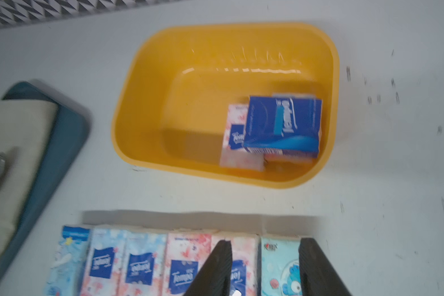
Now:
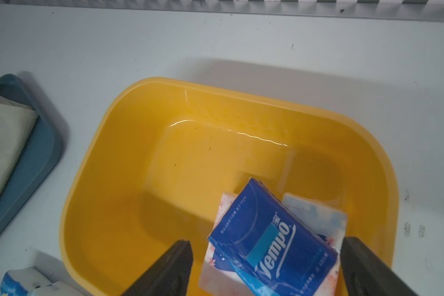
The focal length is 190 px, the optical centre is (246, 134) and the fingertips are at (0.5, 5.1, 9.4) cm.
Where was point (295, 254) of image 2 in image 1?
[299, 111]
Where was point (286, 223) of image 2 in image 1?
[285, 100]
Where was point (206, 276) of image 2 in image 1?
[225, 156]
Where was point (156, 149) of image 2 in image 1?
[168, 98]
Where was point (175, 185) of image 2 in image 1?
[189, 118]
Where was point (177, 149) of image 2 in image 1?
[186, 93]
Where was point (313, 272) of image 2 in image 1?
[313, 112]
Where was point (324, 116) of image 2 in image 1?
[295, 24]
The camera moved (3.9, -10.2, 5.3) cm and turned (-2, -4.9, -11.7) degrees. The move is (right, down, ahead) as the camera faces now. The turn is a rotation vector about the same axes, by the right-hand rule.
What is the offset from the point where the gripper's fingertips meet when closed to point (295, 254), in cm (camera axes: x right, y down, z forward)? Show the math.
In image 1: (299, 111)
Lens distortion: small
Corrected for the turn = (299, 111) rotated by (2, 4.9, 11.7) degrees = (322, 117)
Parallax in y = 117 - 254 = -137 px
Pixels from centre = 117 - 134 = -17 px
Depth = (focal length * move down - pixels from centre * move ahead) / parallax = (190 * (-10.2) - (-17) * 5.3) / (-137) = (-1938 - (-90.1)) / (-137) = -1847.9 / (-137) = 13.5 cm
Right of the camera ~ 3.4 cm
Down from the camera ~ 8.0 cm
Offset = (right, down, depth) - fingertips = (3.4, 8.0, 13.5) - (0.5, 5.1, 9.4) = (2.9, 2.9, 4.1) cm
Would the fingertips close on that exact spot? no
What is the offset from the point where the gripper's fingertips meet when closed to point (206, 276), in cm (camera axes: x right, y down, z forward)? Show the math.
In image 1: (225, 156)
Lens distortion: small
Corrected for the turn = (225, 156) rotated by (2, 4.9, 11.7) degrees = (238, 146)
Parallax in y = 146 - 276 = -130 px
Pixels from centre = 146 - 134 = 12 px
Depth = (focal length * move down - pixels from centre * move ahead) / parallax = (190 * (-10.2) - 12 * 5.3) / (-130) = (-1938 - 63.6) / (-130) = -2001.6 / (-130) = 15.4 cm
Right of the camera ~ -3.2 cm
Down from the camera ~ 10.7 cm
Offset = (right, down, depth) - fingertips = (-3.2, 10.7, 15.4) - (0.5, 5.1, 9.4) = (-3.7, 5.6, 6.0) cm
Would the fingertips close on that exact spot? no
